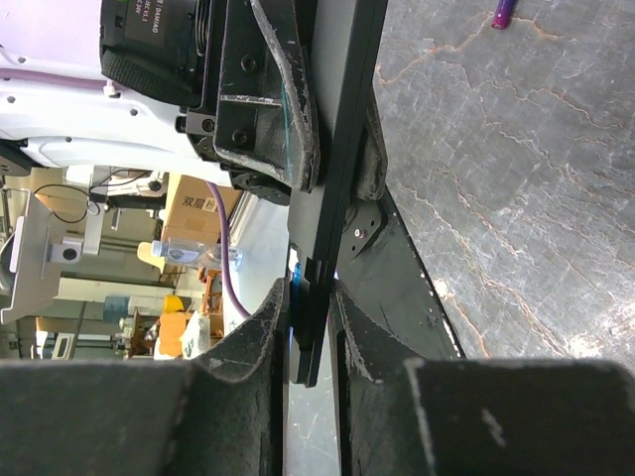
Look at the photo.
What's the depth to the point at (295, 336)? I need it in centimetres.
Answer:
13.8 centimetres
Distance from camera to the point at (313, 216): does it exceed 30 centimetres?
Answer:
No
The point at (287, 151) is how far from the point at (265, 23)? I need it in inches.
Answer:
1.9 inches
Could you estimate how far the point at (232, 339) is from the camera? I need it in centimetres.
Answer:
8.9 centimetres
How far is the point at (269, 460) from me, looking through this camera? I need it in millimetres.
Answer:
73 millimetres
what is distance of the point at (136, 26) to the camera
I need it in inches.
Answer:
8.3 inches
